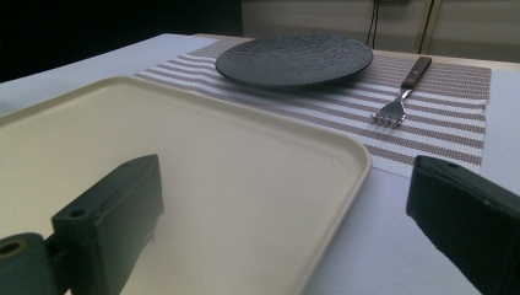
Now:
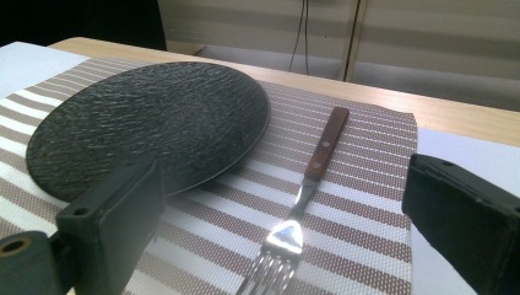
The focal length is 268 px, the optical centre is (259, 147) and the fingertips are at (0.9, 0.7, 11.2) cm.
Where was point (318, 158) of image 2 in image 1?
[411, 77]
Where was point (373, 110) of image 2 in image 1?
[451, 65]
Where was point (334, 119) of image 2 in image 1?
[421, 61]
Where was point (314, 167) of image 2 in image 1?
[408, 81]
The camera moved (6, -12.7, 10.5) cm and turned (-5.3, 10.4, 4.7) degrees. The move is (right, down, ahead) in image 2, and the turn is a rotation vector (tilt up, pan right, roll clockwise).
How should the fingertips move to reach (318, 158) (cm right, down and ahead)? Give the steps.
Same point in image 1: (411, 77)
Lens distortion: small
With the camera's turn undone = (411, 77) rotated by (5.3, -10.4, -4.7) degrees = (349, 47)
Shift in y = 47 − 158 = -111 px
Pixels from centre = 47 − 147 = -100 px
Depth = (focal length × move down − pixels from centre × move ahead) / shift = (268 × (-12.7) − (-100) × 10.5) / (-111) = (-3403.6 − (-1050)) / (-111) = -2353.6 / (-111) = 21.2 cm
Right of the camera = (x − centre x) × depth / focal length = (318 − 259) × 21.2 / 268 = 4.7 cm
Down from the camera = (y − centre y) × depth / focal length = (158 − 147) × 21.2 / 268 = 0.9 cm
From the fingertips = (right, down, depth) − fingertips = (4.7, 0.9, 21.2) − (0.9, 0.7, 11.2) = (3.8, 0.2, 10.0) cm
Between the fingers? no
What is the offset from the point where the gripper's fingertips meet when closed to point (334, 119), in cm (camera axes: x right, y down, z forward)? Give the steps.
Same point in image 1: (421, 61)
Lens distortion: small
With the camera's turn undone = (421, 61) rotated by (5.3, -10.4, -4.7) degrees = (357, 31)
Shift in y = 31 − 119 = -88 px
Pixels from centre = 31 − 147 = -116 px
Depth = (focal length × move down − pixels from centre × move ahead) / shift = (268 × (-12.7) − (-116) × 10.5) / (-88) = (-3403.6 − (-1218)) / (-88) = -2185.6 / (-88) = 24.8 cm
Right of the camera = (x − centre x) × depth / focal length = (334 − 259) × 24.8 / 268 = 6.9 cm
Down from the camera = (y − centre y) × depth / focal length = (119 − 147) × 24.8 / 268 = -2.6 cm
From the fingertips = (right, down, depth) − fingertips = (6.9, -2.6, 24.8) − (0.9, 0.7, 11.2) = (6.0, -3.3, 13.6) cm
Between the fingers? no
